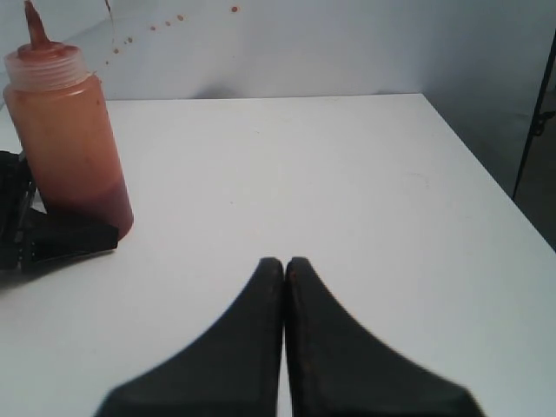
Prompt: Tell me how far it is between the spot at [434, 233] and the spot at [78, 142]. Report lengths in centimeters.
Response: 33.1

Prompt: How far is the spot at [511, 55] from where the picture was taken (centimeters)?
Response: 67.7

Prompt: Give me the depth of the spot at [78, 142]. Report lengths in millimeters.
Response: 356

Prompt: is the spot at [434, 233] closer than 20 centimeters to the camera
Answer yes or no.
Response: no

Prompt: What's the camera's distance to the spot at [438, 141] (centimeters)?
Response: 57.7

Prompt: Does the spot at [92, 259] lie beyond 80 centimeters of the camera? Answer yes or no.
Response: no

